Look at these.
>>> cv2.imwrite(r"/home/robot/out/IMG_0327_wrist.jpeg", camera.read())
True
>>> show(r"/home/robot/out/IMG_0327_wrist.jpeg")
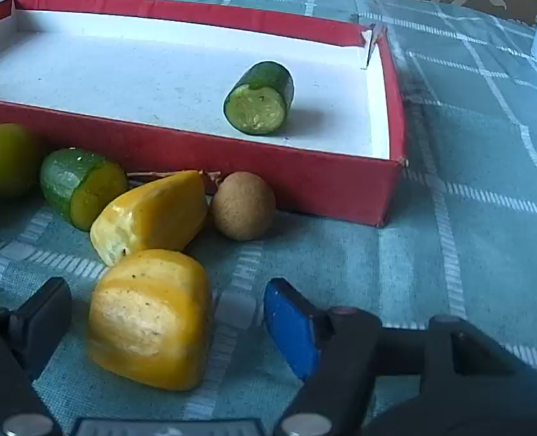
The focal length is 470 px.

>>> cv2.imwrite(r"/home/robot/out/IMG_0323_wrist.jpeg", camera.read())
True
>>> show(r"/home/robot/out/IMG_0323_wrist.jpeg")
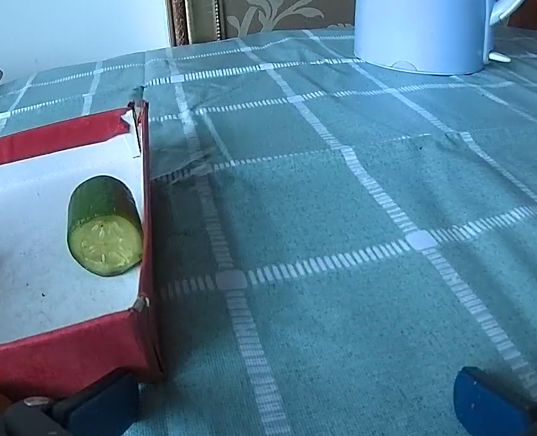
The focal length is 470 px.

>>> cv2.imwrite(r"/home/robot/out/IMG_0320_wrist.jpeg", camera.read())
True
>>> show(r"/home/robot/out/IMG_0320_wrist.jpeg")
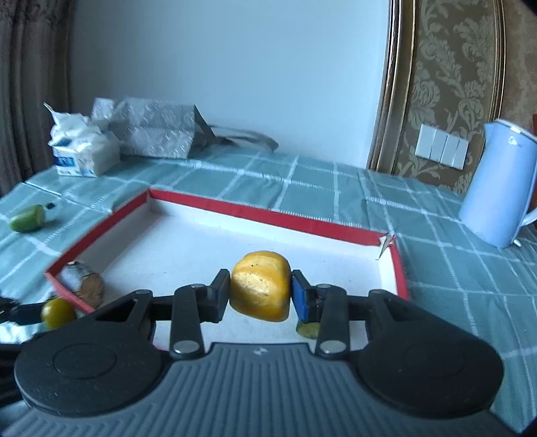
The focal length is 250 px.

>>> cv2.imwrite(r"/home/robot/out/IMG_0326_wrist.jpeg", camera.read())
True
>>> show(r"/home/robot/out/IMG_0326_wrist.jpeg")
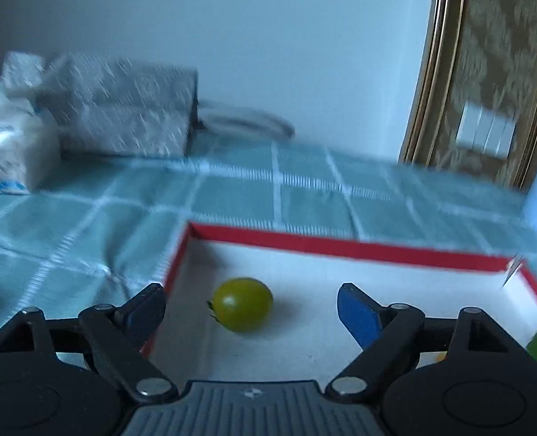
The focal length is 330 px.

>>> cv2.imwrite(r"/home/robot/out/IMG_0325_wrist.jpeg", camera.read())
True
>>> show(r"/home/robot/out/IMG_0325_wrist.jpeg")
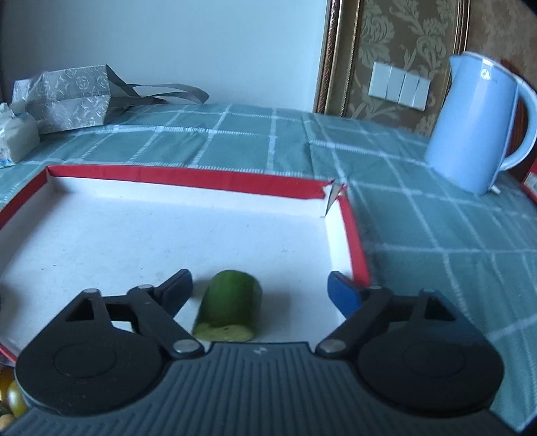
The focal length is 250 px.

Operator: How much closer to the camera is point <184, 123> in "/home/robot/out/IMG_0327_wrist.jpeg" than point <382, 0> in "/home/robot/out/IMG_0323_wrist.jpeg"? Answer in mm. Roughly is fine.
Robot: 188
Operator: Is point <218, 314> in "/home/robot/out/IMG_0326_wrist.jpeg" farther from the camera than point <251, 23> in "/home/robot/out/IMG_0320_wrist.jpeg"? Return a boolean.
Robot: false
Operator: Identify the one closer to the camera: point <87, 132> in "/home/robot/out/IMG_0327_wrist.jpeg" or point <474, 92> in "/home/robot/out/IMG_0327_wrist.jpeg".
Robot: point <87, 132> in "/home/robot/out/IMG_0327_wrist.jpeg"
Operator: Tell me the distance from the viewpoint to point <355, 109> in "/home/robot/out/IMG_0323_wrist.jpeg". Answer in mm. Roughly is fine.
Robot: 371
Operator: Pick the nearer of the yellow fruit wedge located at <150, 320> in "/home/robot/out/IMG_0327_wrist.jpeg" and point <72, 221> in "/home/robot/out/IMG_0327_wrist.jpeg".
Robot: yellow fruit wedge located at <150, 320> in "/home/robot/out/IMG_0327_wrist.jpeg"
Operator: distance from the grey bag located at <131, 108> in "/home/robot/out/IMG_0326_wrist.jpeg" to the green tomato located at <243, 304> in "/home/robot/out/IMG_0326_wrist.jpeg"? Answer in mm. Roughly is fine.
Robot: 321
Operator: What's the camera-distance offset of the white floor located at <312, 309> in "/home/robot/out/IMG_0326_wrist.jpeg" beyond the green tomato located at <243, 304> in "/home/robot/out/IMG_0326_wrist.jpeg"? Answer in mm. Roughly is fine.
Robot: 40
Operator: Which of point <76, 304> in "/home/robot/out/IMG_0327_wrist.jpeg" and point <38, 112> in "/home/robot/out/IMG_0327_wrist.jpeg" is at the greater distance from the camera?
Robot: point <38, 112> in "/home/robot/out/IMG_0327_wrist.jpeg"
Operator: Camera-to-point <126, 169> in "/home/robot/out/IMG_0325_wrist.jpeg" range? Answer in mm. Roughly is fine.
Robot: 213
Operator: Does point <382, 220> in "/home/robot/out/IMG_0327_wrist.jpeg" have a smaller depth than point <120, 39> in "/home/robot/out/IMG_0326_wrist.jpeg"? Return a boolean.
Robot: true
